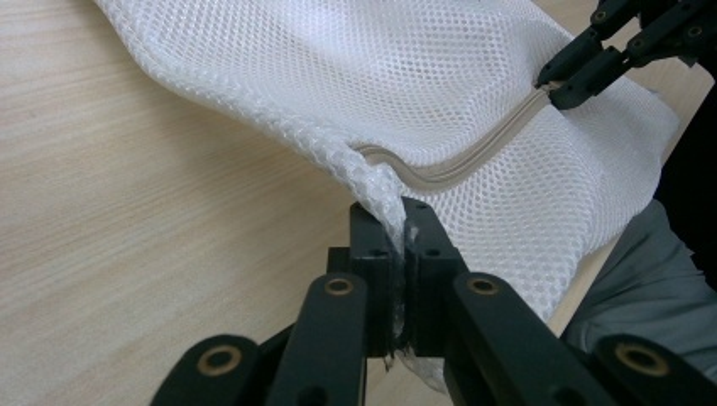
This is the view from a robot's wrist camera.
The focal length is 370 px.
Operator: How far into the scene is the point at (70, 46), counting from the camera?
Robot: 16.4cm
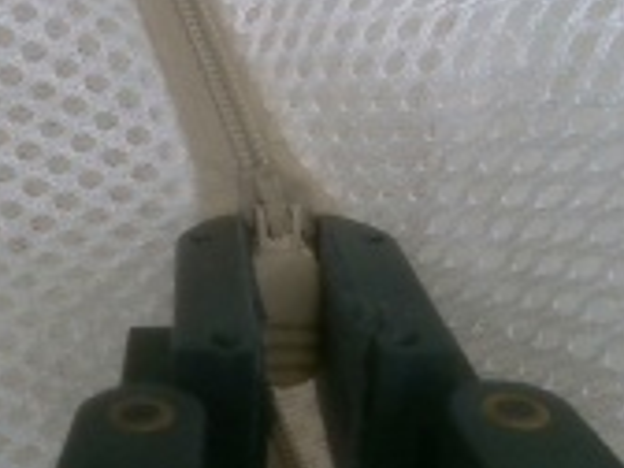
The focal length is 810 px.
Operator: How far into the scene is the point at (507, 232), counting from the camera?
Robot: 9.9cm
